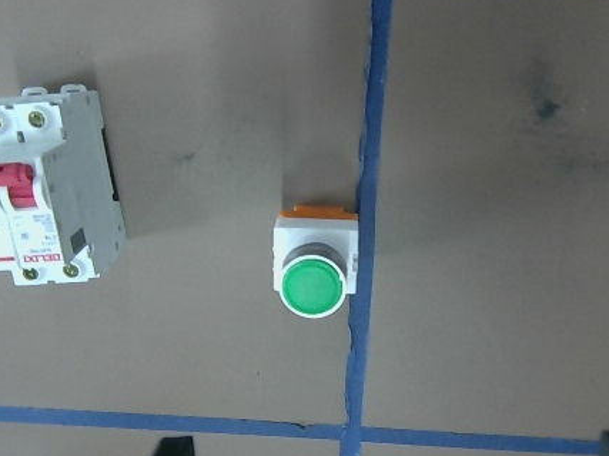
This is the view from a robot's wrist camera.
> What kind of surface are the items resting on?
A flat grey-brown surface with blue lines
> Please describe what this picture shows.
A green push button and a white circuit breaker with a red switch sit on a flat grey-brown surface marked with blue lines.
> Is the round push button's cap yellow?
No, it's green.
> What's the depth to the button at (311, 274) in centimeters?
26 cm
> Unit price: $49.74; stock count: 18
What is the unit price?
The unit price is $49.74.
